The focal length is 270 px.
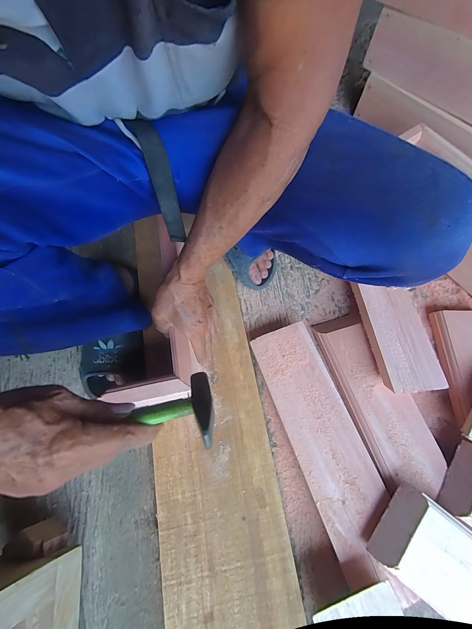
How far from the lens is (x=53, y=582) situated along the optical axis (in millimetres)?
342

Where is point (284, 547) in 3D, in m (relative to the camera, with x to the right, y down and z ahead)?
(0.070, 0.338, 0.387)

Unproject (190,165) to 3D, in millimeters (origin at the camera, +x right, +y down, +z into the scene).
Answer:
(-51, -166, 297)

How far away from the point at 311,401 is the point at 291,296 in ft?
0.712

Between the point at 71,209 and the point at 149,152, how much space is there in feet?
0.316

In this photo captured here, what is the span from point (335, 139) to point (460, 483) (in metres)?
0.510

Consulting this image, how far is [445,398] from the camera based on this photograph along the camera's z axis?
1.616 ft

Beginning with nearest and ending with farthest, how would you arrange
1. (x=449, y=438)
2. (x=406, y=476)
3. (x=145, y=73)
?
(x=145, y=73), (x=406, y=476), (x=449, y=438)

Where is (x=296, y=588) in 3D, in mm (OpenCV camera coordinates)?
(84, 381, 371)

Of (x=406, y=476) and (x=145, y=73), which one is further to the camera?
(x=406, y=476)

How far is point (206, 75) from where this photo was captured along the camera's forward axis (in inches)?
8.46

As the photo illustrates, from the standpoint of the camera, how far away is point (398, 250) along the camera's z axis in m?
0.239

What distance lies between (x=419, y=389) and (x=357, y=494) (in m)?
0.194

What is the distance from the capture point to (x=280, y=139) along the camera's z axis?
216 millimetres

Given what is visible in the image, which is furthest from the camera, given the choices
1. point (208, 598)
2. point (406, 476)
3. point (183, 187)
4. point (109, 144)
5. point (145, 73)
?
point (406, 476)

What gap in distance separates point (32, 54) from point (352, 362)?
52.8cm

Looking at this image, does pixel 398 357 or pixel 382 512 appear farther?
pixel 398 357

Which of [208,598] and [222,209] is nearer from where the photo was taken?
[222,209]

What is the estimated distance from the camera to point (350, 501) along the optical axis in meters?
0.409

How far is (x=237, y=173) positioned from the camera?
252mm

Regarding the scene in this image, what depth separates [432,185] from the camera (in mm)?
223

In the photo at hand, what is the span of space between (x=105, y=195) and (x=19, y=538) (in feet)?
1.566

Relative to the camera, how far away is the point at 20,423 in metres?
0.191
